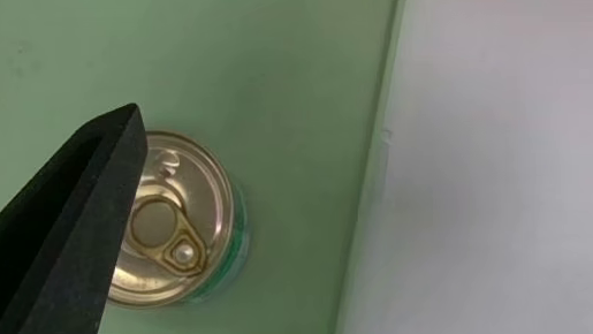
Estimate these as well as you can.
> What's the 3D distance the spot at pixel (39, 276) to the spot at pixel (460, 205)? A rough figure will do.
Best guess: 9 inches.
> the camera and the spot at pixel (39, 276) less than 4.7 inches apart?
Yes
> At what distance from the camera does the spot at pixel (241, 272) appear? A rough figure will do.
Roughly 12 inches from the viewpoint.
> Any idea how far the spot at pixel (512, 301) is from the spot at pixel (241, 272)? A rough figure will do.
Estimated: 4 inches.
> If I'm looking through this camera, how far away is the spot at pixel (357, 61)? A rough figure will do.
Looks like 13 inches.
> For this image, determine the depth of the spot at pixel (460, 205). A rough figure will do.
Maybe 12 inches.
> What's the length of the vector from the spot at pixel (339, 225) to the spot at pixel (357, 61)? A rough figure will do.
Approximately 3 inches.
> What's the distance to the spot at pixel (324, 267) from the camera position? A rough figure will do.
It's about 12 inches away.
